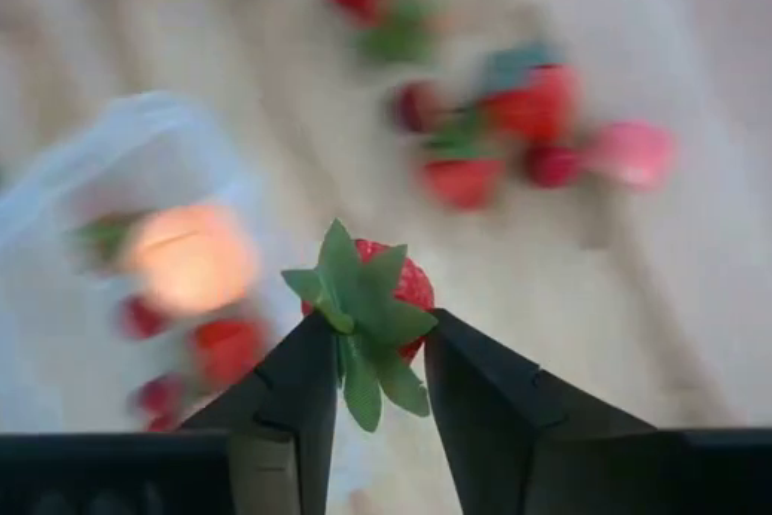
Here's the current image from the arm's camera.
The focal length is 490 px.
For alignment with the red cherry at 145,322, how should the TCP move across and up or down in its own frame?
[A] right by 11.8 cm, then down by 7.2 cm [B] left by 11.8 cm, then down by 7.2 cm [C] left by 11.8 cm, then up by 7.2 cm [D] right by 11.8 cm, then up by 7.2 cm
B

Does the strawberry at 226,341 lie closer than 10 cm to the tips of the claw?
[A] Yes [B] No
B

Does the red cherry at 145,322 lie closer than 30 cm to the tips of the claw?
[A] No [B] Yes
B

